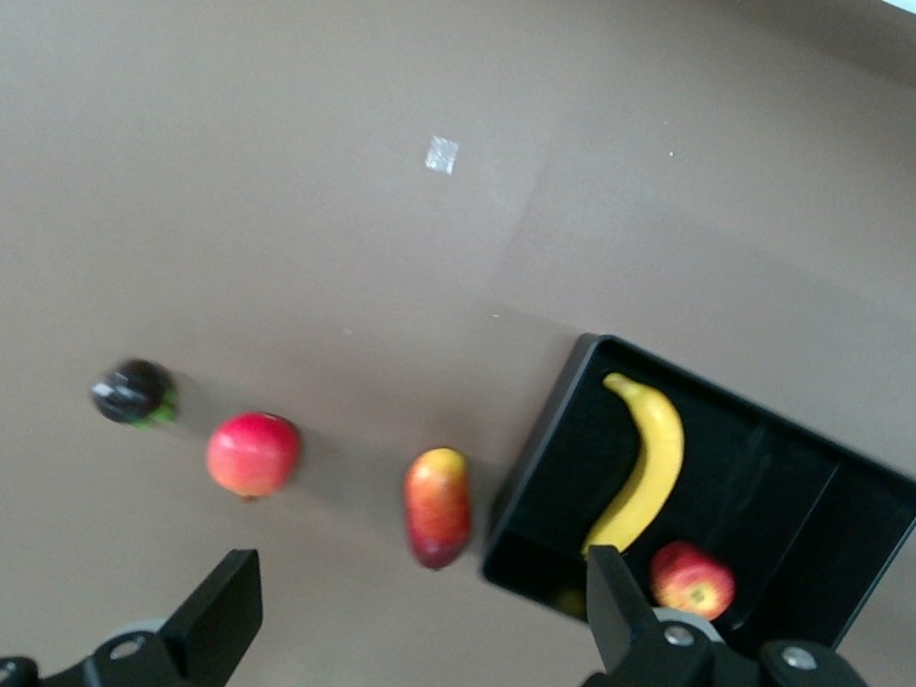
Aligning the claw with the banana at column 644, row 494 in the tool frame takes 18.6 cm right and 11.0 cm down.
